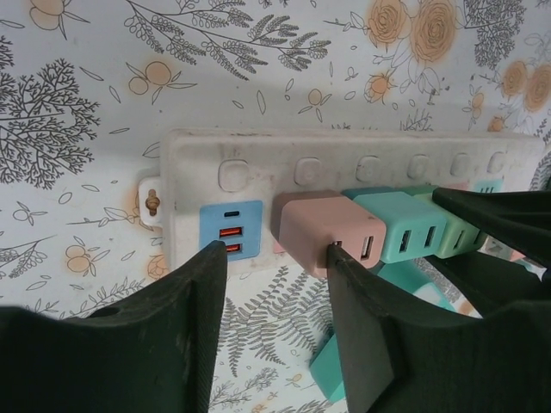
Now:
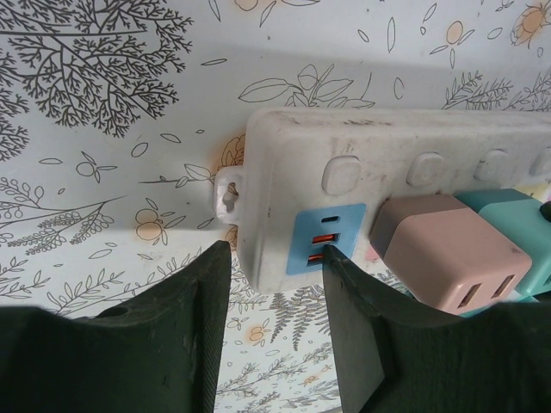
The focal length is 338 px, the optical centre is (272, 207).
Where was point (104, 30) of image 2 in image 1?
[31, 114]
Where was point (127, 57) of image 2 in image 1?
[50, 131]
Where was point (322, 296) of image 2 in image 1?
[251, 320]
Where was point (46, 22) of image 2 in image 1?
out of view
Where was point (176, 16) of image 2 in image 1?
[86, 102]
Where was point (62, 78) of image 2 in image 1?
[0, 149]
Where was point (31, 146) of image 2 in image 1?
out of view
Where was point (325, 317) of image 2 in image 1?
[259, 342]
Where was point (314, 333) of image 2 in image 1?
[251, 358]
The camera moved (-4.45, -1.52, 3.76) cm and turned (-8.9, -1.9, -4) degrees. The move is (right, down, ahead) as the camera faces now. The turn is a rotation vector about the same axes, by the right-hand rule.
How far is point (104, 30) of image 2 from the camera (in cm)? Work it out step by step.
In image 1: (31, 114)
Lens distortion: small
Without the rotation = (31, 114) rotated by (8.9, 1.9, 4) degrees = (43, 40)
Disparity in x = 43 - 104 = -61 px
Pixels from centre = 43 - 272 = -229 px
Depth = (focal length * move right - pixels from centre * move ahead) / disparity = (338 * (-4.45) - (-229) * 3.76) / (-61) = (-1504.1 - (-861.04)) / (-61) = -643.06 / (-61) = 10.5 cm
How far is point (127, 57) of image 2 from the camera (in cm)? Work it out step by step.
In image 1: (50, 131)
Lens distortion: small
Without the rotation = (50, 131) rotated by (8.9, 1.9, 4) degrees = (63, 60)
Disparity in x = 63 - 127 = -64 px
Pixels from centre = 63 - 272 = -209 px
Depth = (focal length * move right - pixels from centre * move ahead) / disparity = (338 * (-4.45) - (-209) * 3.76) / (-64) = (-1504.1 - (-785.84)) / (-64) = -718.26 / (-64) = 11.2 cm
